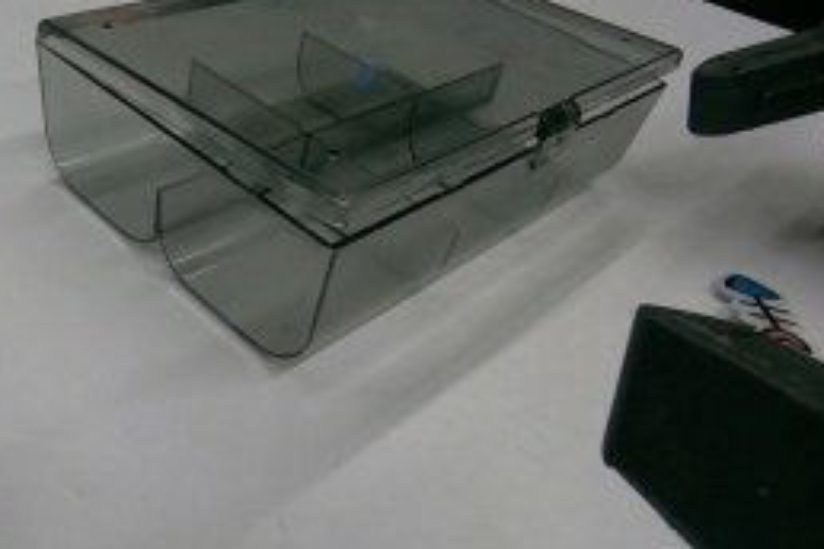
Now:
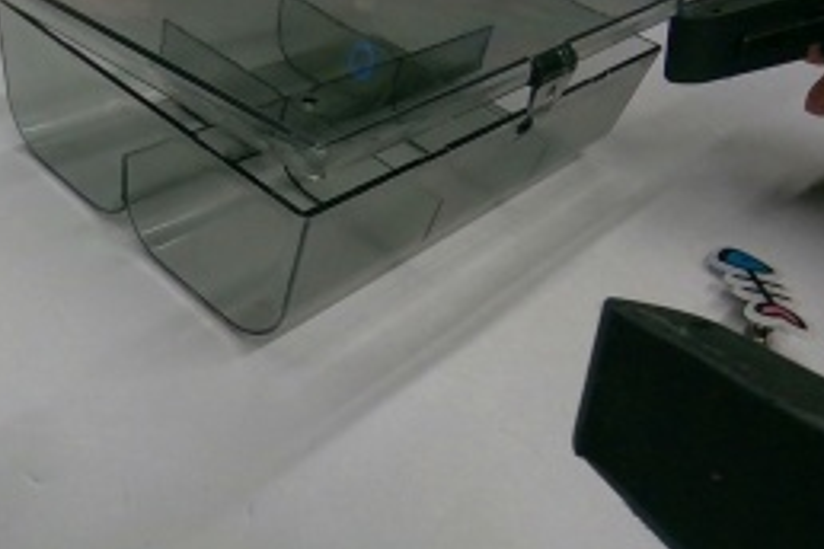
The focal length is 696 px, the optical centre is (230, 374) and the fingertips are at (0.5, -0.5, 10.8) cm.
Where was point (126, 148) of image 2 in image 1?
[159, 182]
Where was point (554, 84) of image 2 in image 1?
[560, 136]
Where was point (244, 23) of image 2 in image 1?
[265, 61]
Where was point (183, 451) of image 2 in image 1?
[216, 468]
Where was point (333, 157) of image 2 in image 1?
[357, 207]
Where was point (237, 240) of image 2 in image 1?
[266, 269]
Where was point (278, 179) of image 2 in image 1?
[304, 212]
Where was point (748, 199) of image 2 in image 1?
[762, 230]
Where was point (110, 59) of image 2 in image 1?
[139, 100]
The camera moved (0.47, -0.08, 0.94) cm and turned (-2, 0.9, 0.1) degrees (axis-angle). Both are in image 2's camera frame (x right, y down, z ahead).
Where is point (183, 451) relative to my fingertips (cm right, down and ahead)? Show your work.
Match in image 1: (216, 468)
Lens distortion: small
Without the rotation = (216, 468) rotated by (2, -0.9, -0.1) degrees = (205, 443)
Parallax in x = 205 − 183 = 22 px
Pixels from centre = 205 − 230 = -25 px
Depth = (focal length × move right − pixels from centre × move ahead) ÷ parallax = (696 × 0.47 − (-25) × 0.94) ÷ 22 = (327.12 − (-23.5)) ÷ 22 = 350.62 ÷ 22 = 15.9 cm
Right of the camera = (x − centre x) × depth ÷ focal length = (183 − 230) × 15.9 ÷ 696 = -1.1 cm
Down from the camera = (y − centre y) × depth ÷ focal length = (451 − 374) × 15.9 ÷ 696 = 1.8 cm
Offset = (right, down, depth) − fingertips = (-1.1, 1.8, 15.9) − (0.5, -0.5, 10.8) = (-1.6, 2.3, 5.1) cm
Between the fingers? no
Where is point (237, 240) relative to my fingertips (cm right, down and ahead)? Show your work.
Match in image 1: (266, 269)
Lens distortion: small
Without the rotation = (266, 269) rotated by (2, -0.9, -0.1) degrees = (255, 244)
Parallax in x = 255 − 237 = 18 px
Pixels from centre = 255 − 230 = 25 px
Depth = (focal length × move right − pixels from centre × move ahead) ÷ parallax = (696 × 0.47 − 25 × 0.94) ÷ 18 = (327.12 − 23.5) ÷ 18 = 303.62 ÷ 18 = 16.9 cm
Right of the camera = (x − centre x) × depth ÷ focal length = (237 − 230) × 16.9 ÷ 696 = 0.2 cm
Down from the camera = (y − centre y) × depth ÷ focal length = (240 − 374) × 16.9 ÷ 696 = -3.3 cm
Offset = (right, down, depth) − fingertips = (0.2, -3.3, 16.9) − (0.5, -0.5, 10.8) = (-0.3, -2.8, 6.1) cm
Between the fingers? no
